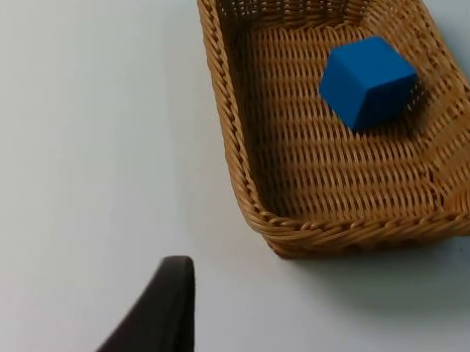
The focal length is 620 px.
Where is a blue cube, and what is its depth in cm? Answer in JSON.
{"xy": [367, 84], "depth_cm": 48.2}
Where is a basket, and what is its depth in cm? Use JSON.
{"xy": [430, 176], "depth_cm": 49.8}
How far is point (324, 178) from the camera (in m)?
0.488
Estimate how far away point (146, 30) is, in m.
0.601
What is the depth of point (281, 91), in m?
0.549
